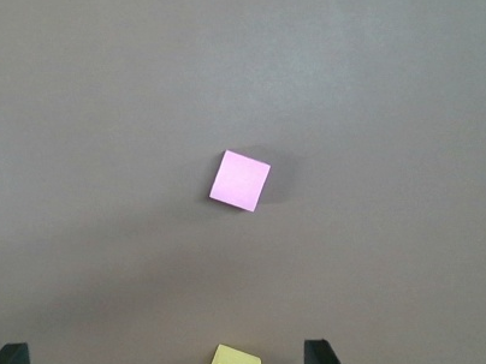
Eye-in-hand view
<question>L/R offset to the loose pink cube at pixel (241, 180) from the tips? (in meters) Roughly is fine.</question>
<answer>right 0.07</answer>
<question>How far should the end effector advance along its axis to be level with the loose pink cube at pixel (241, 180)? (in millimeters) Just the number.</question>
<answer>423</answer>
